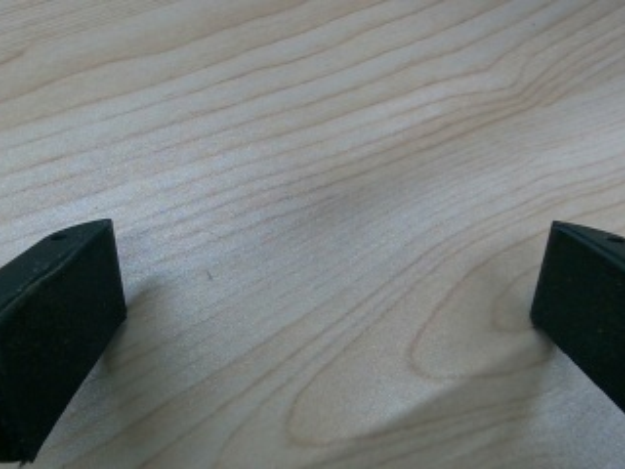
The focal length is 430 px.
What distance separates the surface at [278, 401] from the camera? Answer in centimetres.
Its depth is about 8.8 centimetres.
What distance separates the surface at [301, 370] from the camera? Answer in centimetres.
Its depth is about 9.1 centimetres.
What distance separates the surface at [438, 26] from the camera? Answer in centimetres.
Its depth is about 13.5 centimetres.
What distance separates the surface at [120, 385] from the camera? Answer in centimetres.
Its depth is about 8.7 centimetres.
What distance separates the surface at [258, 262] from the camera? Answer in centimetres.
Its depth is about 10.0 centimetres.
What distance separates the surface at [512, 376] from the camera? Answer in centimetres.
Its depth is about 9.2 centimetres.
